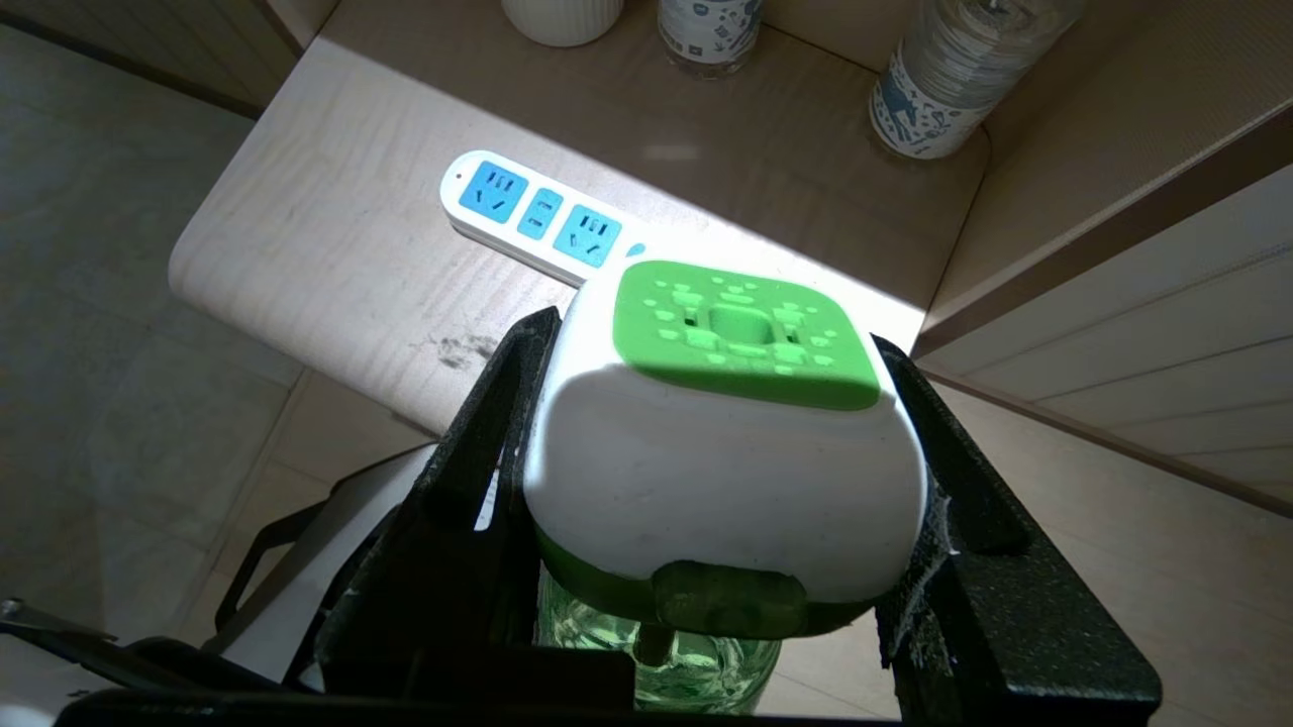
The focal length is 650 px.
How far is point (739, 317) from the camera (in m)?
0.091
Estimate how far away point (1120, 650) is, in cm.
6.3
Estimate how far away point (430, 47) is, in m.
0.467
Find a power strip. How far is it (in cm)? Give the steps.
Pixel: (513, 208)
Endpoints: (522, 260), (559, 182)
Size in pixels = sqrt((559 - 522)^2 + (260 - 182)^2) = 86 px
Real size ≈ 5.6 cm
Distance from the camera = focal length * real size / size in pixels = 650 * 5.6 / 86 = 42.3 cm
